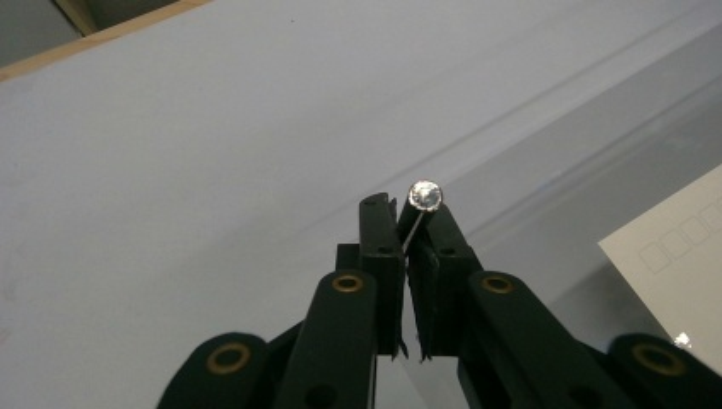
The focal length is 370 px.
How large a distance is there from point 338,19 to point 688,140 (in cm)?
23.2

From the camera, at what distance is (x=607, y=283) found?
0.562 ft

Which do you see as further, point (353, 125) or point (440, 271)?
point (353, 125)

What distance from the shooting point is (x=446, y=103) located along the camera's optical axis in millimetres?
227

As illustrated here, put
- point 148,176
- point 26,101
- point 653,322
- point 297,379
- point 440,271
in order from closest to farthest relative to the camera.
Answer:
point 297,379
point 440,271
point 653,322
point 148,176
point 26,101

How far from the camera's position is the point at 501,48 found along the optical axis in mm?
247

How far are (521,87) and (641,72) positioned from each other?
0.078m

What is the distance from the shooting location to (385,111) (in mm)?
225

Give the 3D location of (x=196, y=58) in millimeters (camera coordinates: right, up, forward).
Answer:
(-114, 101, 255)

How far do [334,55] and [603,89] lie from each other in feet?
0.565

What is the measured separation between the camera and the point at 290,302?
0.570 ft

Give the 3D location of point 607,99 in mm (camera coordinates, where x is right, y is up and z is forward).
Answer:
(149, 64, 223)

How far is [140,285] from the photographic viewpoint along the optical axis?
0.181m

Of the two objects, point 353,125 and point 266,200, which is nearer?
point 266,200

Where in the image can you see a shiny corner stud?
(423, 196)

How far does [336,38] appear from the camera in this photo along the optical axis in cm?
25.8

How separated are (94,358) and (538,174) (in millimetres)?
236

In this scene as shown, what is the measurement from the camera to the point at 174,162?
21.5 cm
